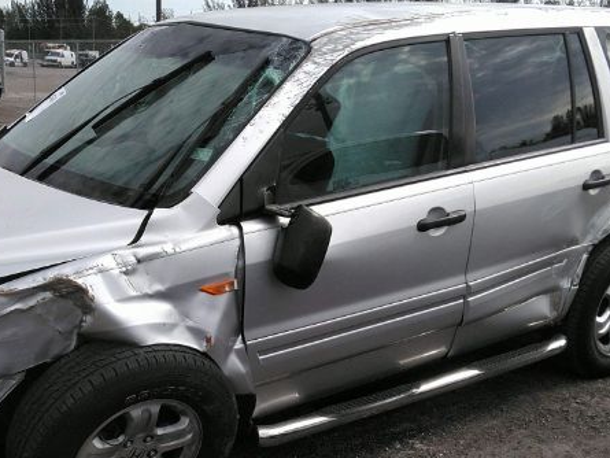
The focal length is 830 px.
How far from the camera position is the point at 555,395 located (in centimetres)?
446

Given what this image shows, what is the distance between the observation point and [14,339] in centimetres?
260

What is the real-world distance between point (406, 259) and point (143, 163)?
3.74 ft

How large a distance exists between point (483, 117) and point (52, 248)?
6.66ft

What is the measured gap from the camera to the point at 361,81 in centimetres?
346

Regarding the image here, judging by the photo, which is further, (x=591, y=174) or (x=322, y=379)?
(x=591, y=174)

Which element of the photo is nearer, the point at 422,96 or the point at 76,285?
the point at 76,285

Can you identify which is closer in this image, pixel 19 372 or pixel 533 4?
pixel 19 372

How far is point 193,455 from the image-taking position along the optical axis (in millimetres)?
3032

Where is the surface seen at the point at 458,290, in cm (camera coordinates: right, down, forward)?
(67, 27, 373)

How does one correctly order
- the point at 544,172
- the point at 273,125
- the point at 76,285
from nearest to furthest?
the point at 76,285
the point at 273,125
the point at 544,172

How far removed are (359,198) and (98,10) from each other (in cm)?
8074

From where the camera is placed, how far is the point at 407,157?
3.56 metres

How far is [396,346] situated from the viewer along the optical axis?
3.63 meters

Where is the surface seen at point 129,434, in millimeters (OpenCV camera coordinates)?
(-616, 720, 2844)

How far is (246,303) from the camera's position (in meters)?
3.08

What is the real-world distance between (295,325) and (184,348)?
0.51 meters

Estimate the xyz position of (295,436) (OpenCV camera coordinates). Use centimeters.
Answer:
(-4, 82, 323)

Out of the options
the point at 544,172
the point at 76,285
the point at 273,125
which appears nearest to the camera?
the point at 76,285

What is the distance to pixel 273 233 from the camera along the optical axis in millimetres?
3101

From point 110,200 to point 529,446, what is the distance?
2247 millimetres

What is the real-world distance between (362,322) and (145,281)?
1005 millimetres

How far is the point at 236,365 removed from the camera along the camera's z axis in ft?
10.2
